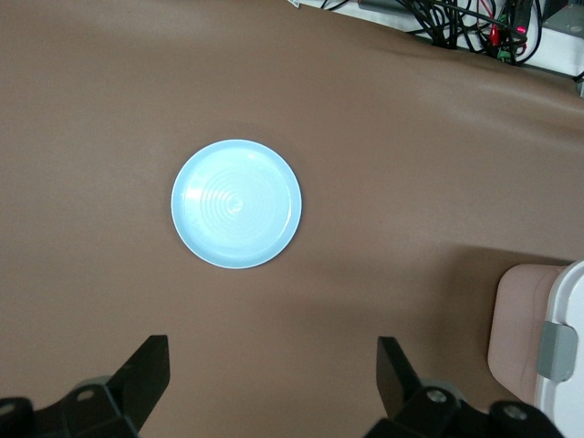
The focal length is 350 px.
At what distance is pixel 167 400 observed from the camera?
51.3 centimetres

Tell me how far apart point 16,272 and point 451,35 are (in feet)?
2.451

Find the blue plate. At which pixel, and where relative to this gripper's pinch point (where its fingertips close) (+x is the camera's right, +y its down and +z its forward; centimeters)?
(237,203), offset (-7.3, -9.0, 35.5)

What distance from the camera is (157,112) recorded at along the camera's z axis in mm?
514

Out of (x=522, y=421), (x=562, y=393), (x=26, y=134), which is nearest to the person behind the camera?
(x=522, y=421)

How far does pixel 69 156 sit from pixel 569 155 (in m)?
0.781

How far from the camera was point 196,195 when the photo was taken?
1.678ft

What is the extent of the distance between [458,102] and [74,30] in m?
0.586

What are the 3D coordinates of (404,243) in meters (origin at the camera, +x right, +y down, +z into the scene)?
(0.171, 0.032, 0.551)

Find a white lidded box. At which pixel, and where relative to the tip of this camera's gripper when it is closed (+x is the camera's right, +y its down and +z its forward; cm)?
(557,338), offset (31.6, 7.2, 24.4)

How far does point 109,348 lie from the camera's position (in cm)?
50.5

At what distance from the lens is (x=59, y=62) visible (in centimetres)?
50.1

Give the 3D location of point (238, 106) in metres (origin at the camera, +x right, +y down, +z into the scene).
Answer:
(-0.084, -0.174, 0.526)

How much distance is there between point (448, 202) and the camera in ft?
1.833

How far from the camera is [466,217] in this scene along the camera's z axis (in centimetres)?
56.2

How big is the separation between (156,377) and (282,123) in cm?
44.9

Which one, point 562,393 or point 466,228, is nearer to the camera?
point 562,393

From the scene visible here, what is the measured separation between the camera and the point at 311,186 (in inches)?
21.14

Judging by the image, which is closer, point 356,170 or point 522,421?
point 522,421
